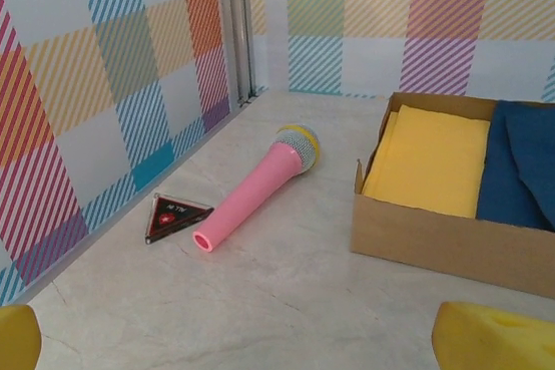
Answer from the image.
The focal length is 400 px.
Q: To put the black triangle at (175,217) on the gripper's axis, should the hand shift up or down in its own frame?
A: The gripper should go down.
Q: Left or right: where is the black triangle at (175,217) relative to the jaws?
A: That's left.
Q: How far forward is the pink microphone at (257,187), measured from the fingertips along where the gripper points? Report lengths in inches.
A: Approx. 9.9 in.
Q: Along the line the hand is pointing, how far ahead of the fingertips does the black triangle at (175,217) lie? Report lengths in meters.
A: Roughly 0.243 m.
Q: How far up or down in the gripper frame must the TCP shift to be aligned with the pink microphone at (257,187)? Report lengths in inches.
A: It's 3.7 in down in the gripper's frame.
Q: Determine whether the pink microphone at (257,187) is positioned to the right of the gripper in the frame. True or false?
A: True
